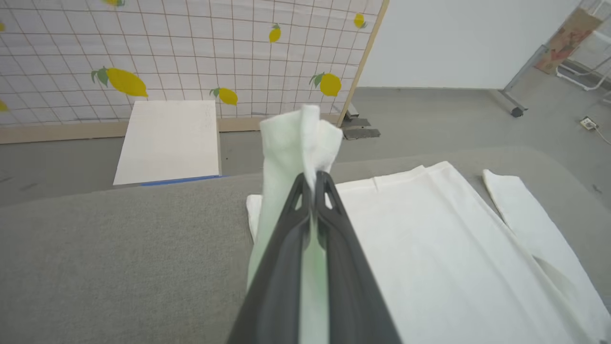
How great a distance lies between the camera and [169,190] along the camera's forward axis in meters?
0.297

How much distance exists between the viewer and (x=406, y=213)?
0.322 metres

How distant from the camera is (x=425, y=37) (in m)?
0.963

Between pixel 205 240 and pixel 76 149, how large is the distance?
0.748m

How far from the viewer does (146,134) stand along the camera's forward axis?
60.3cm

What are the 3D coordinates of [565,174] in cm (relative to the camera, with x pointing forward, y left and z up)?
(48.8, -57.9, -2.7)

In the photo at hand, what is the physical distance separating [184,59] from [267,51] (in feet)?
0.717

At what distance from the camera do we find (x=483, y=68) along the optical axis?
120.3cm

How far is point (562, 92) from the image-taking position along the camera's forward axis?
1.781 m

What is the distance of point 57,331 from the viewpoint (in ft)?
0.591

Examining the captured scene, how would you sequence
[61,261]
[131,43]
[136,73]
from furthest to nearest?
[136,73] → [131,43] → [61,261]

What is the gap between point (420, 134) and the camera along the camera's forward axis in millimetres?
1071

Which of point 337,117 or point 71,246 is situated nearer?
point 71,246

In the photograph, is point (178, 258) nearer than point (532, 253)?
Yes

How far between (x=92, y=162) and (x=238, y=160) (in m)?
0.424

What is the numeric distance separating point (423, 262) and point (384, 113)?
37.37 inches

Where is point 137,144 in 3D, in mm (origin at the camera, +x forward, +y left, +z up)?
(581, 427, 47)

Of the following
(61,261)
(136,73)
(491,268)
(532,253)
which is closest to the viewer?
(61,261)

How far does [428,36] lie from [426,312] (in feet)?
3.529

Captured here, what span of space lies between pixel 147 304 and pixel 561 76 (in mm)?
3241

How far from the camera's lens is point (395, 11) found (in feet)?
2.773

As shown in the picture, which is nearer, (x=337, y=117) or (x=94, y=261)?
(x=94, y=261)

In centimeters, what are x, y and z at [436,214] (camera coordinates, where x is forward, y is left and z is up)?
(33.0, -18.8, -7.4)
